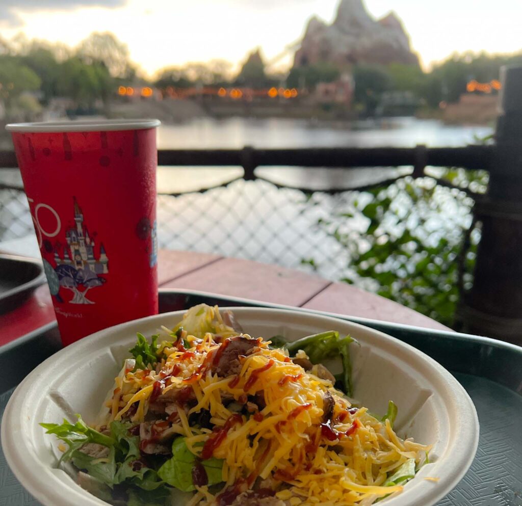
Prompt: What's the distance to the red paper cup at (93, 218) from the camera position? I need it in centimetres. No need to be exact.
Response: 44 cm

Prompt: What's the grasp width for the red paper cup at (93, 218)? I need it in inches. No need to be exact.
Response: 3 in

